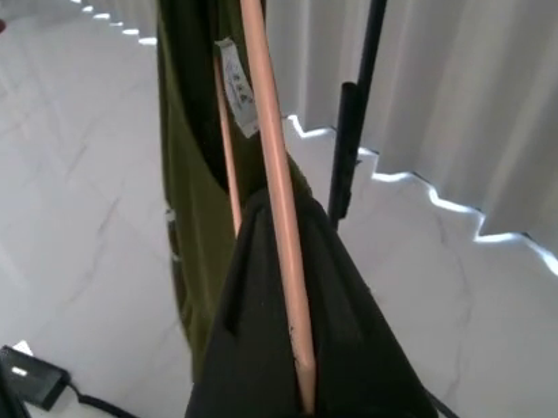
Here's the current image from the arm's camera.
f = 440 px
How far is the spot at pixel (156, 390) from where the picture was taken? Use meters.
1.085 m.
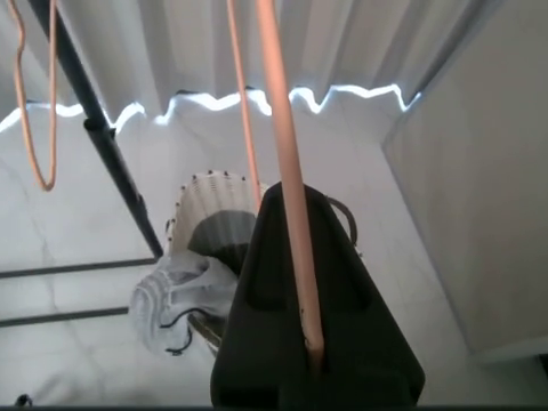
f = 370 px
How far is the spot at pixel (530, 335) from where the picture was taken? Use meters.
0.932 m.
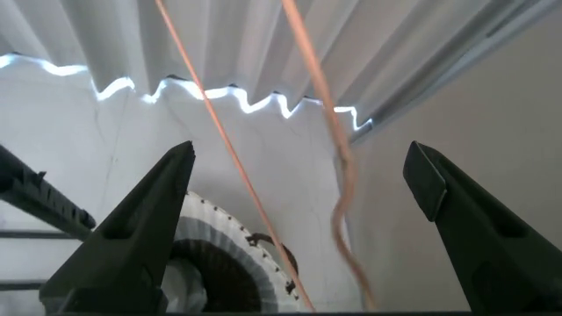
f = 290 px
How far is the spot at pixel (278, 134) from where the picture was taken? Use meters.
1.300 m.
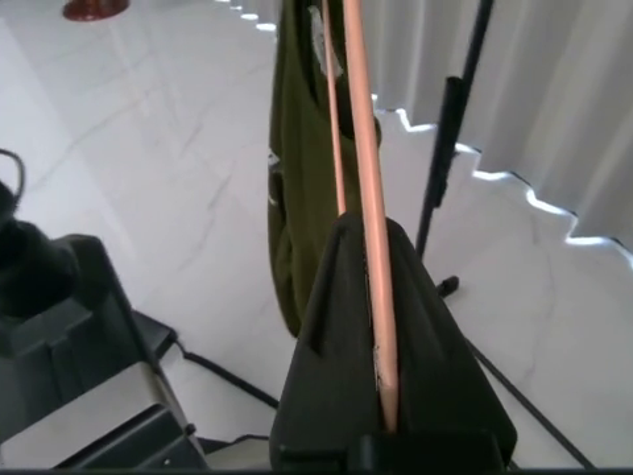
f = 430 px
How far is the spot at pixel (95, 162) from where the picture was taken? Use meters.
1.771 m.
